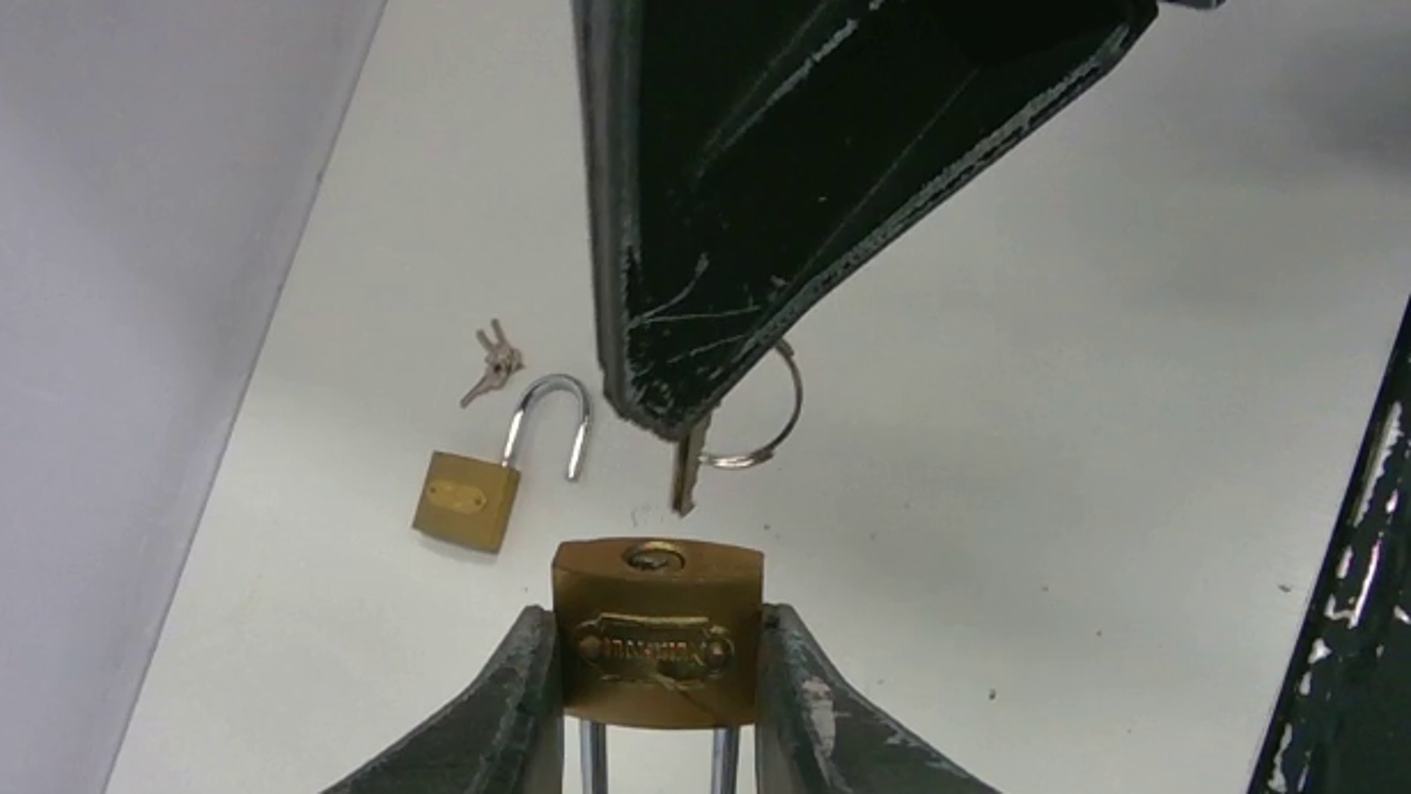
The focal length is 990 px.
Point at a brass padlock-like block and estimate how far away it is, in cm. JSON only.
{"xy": [659, 600], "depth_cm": 13.7}
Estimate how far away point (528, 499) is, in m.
0.580
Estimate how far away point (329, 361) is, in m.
0.713
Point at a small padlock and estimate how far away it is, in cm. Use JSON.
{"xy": [464, 508], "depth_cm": 58.9}
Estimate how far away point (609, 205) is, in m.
0.121
